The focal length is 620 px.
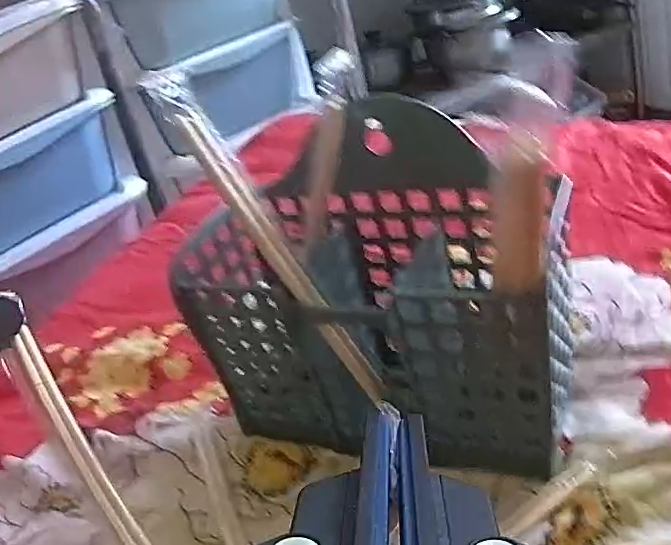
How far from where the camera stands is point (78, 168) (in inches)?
35.51

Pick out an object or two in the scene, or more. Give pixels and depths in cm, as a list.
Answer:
- basket [388,304]: 23.5 cm

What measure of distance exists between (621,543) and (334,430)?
14.7cm

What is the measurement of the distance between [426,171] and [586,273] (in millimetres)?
157

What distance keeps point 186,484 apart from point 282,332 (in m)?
0.113

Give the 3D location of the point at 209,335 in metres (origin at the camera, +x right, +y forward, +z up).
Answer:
(-0.062, 0.299, -0.031)

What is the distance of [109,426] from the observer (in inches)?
14.62

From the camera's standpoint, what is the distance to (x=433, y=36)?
1337mm

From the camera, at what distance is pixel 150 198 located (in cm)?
103.9

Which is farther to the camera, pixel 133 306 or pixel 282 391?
pixel 133 306

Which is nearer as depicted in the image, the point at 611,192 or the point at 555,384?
the point at 555,384

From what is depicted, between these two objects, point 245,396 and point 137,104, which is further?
point 137,104

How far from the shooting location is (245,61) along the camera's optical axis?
39.38 inches

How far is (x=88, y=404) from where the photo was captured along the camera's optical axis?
0.407 meters

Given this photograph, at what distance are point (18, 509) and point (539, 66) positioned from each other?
147.8 cm

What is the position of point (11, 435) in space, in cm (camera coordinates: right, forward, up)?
(-22.9, 37.8, -11.2)

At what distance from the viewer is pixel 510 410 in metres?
0.243

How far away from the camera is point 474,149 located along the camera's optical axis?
0.263 metres
